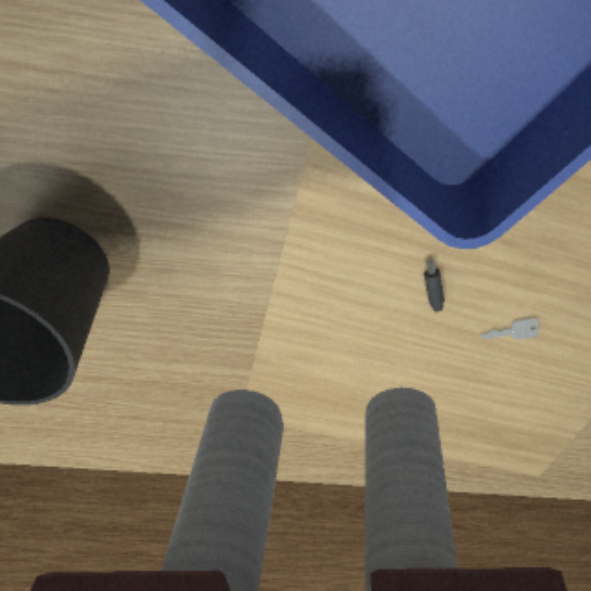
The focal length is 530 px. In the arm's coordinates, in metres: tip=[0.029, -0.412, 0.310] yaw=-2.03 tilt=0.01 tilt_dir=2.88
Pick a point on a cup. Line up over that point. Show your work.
Cup: pixel (0, 333)
Going straight down, the gripper lands at: (349, 83)
Gap right in the image ≈ -0.223 m
Gap up in the image ≈ -0.133 m
Image right, in the arm's axes = (cos(yaw), sin(yaw)) = (cos(-2.03), sin(-2.03)) = (-0.443, -0.896)
Image up, in the arm's axes = (-sin(yaw), cos(yaw)) = (0.896, -0.443)
Move = gap right × image right + gap up × image up = -0.223 × (-0.443, -0.896) + (-0.133) × (0.896, -0.443) = (-0.020, 0.259) m
Target = tip + move = (0.029, -0.412) + (-0.020, 0.259) = (0.009, -0.153) m
Distance to move = √((-0.020)² + 0.259²) = 0.260 m
Lined up before moving (within 0.02 m)? 0.260 ≥ 0.02, so no
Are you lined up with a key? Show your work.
Key: pixel (516, 328)
Going straight down, the gripper lands at: (349, 83)
Gap right in the image ≈ 0.117 m
Gap up in the image ≈ -0.174 m
Image right, in the arm's axes = (cos(yaw), sin(yaw)) = (cos(-2.03), sin(-2.03)) = (-0.443, -0.896)
Image up, in the arm's axes = (-sin(yaw), cos(yaw)) = (0.896, -0.443)
Move = gap right × image right + gap up × image up = 0.117 × (-0.443, -0.896) + (-0.174) × (0.896, -0.443) = (-0.208, -0.028) m
Target = tip + move = (0.029, -0.412) + (-0.208, -0.028) = (-0.179, -0.440) m
Distance to move = √((-0.208)² + (-0.028)²) = 0.210 m
Lined up (within 0.02 m)? 0.210 ≥ 0.02, so no
